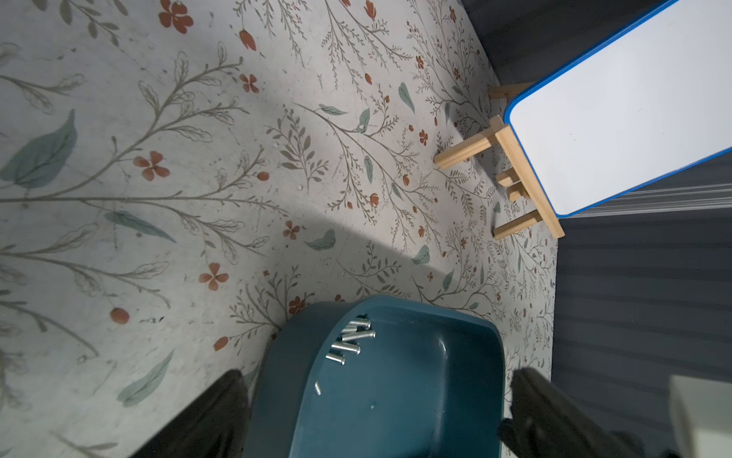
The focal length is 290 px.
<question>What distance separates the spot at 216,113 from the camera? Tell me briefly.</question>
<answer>About 16.9 cm.</answer>
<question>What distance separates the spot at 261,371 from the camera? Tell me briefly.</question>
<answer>About 18.3 cm.</answer>
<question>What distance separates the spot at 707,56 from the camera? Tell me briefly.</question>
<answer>About 22.6 cm.</answer>
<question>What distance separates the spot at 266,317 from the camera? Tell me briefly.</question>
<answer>About 18.6 cm.</answer>
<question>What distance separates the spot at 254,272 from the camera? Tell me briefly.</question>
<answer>About 18.2 cm.</answer>
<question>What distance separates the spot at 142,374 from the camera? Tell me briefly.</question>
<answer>About 14.3 cm.</answer>
